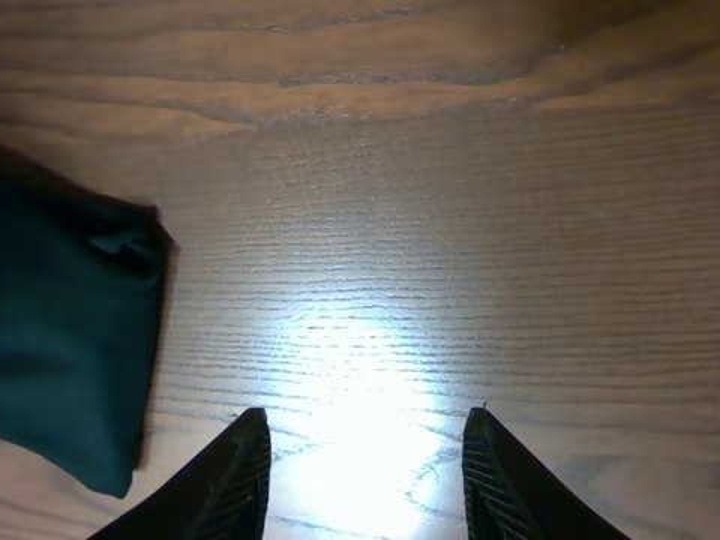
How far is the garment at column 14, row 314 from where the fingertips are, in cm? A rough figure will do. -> 27
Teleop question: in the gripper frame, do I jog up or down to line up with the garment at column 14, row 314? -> down
